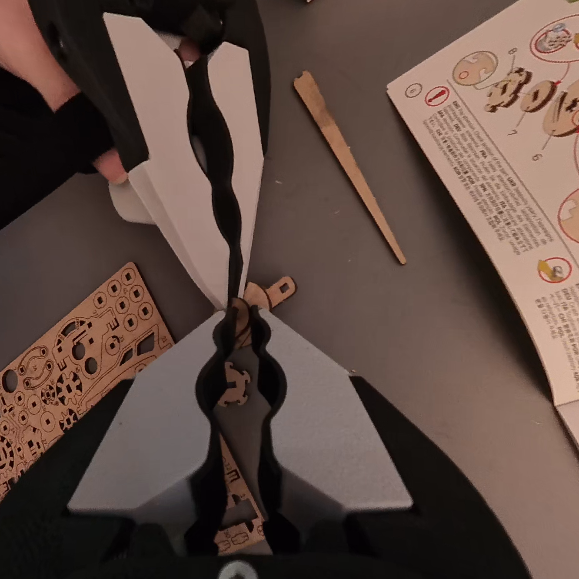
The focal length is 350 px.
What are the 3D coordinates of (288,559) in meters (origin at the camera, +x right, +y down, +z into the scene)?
(0.000, 0.041, 0.048)

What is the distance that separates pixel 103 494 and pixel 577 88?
0.19 metres

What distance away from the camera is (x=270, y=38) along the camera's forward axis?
0.20m

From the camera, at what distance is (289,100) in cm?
18.9

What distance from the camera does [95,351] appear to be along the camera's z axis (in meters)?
0.19

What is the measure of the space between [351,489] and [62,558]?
2.02 inches

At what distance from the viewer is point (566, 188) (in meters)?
0.14

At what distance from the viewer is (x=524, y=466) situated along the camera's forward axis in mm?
139

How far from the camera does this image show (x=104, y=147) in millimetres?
135

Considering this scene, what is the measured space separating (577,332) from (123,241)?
0.697 feet

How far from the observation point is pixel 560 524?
133 millimetres

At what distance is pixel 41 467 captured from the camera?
60 millimetres

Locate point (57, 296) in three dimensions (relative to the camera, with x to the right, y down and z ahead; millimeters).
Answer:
(-152, 5, 209)

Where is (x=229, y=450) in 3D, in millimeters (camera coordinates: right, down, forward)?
(-32, 83, 165)

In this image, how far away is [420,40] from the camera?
17.7 centimetres

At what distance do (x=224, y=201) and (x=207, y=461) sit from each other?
0.11 meters

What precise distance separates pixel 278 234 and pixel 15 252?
0.621 feet

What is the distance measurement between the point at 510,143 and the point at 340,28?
0.10 metres
